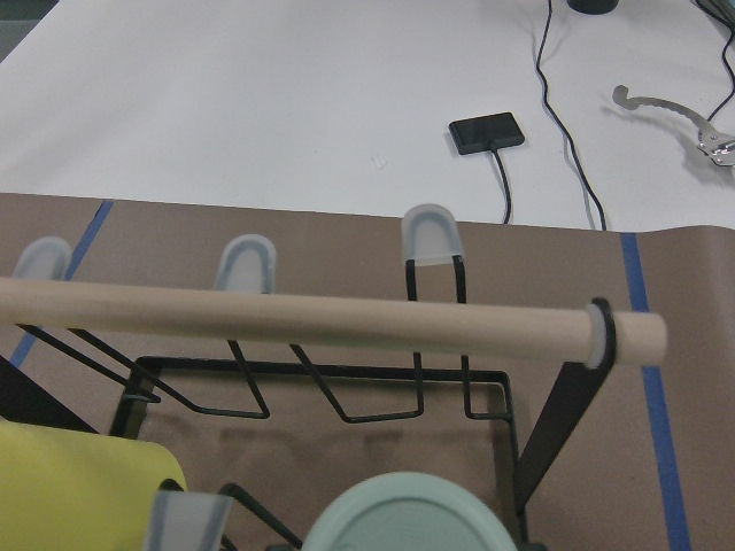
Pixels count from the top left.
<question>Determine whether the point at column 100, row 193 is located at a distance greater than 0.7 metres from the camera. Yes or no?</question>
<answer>No</answer>
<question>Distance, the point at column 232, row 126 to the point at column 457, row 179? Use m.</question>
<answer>0.278</answer>
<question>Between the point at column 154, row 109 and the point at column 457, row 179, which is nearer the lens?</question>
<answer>point at column 457, row 179</answer>
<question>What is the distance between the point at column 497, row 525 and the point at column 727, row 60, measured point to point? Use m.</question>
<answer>0.741</answer>
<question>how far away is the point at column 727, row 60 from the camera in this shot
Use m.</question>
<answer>0.652</answer>
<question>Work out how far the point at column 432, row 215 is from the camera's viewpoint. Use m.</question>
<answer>0.185</answer>
